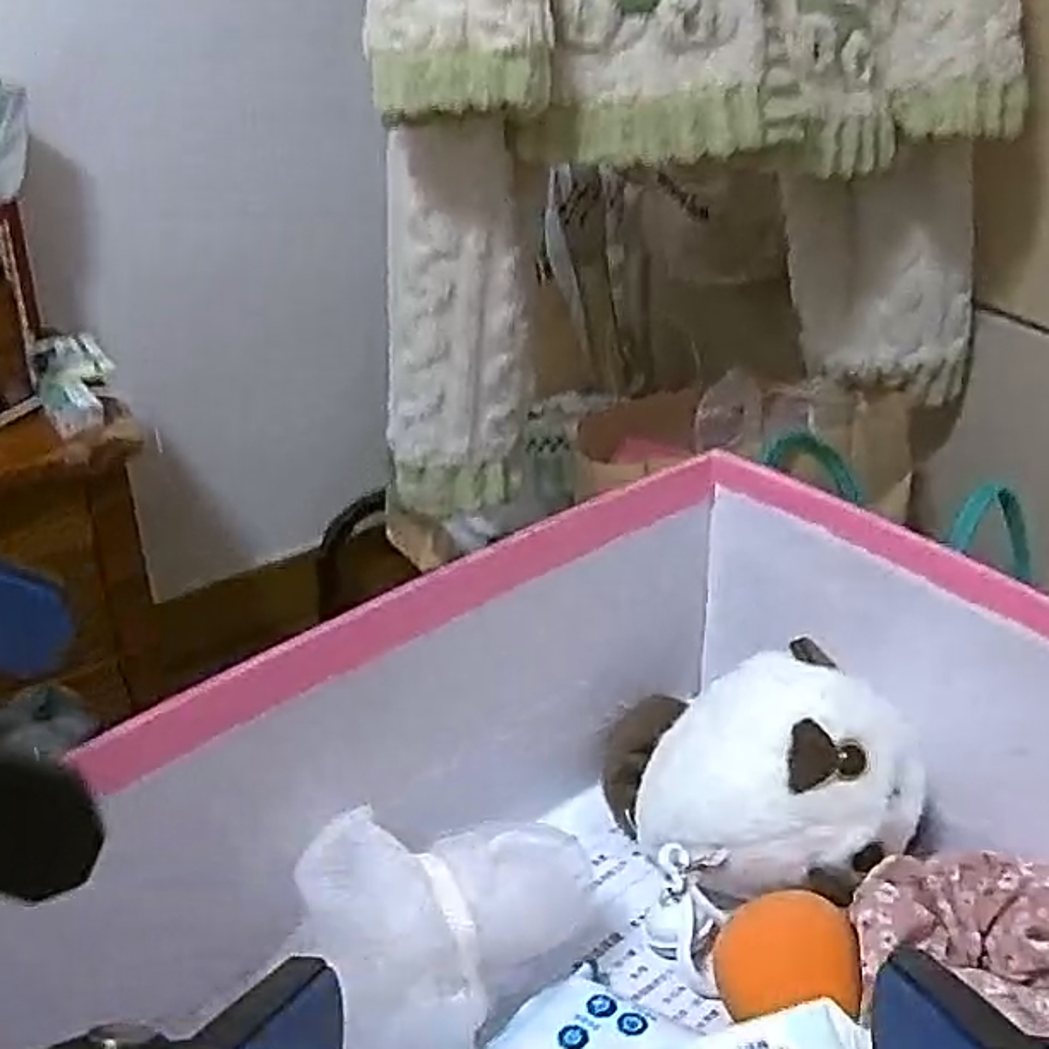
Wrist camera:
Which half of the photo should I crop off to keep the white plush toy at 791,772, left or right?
left
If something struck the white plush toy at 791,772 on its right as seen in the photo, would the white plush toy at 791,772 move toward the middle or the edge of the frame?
the middle
